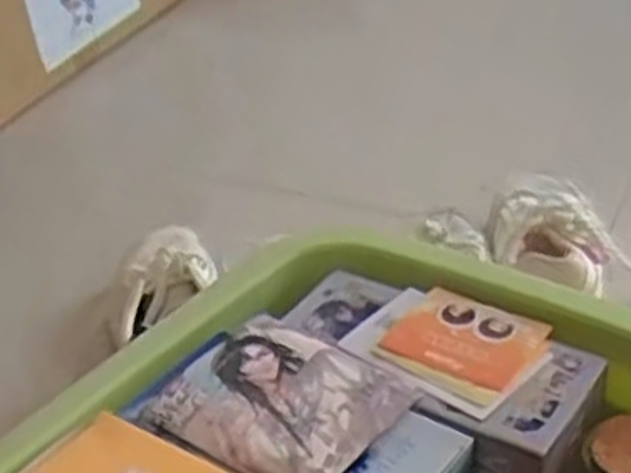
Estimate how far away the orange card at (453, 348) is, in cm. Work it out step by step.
Edges: (386, 327), (527, 375)
True span ≈ 7.2 cm
Apparent span = √((527 − 386)² + (375 − 327)²) = 149 px
Focal length ≈ 1020 px
Distance from the camera = focal length × true span ÷ apparent span = 1020 × 7.2 ÷ 149 = 49.3 cm
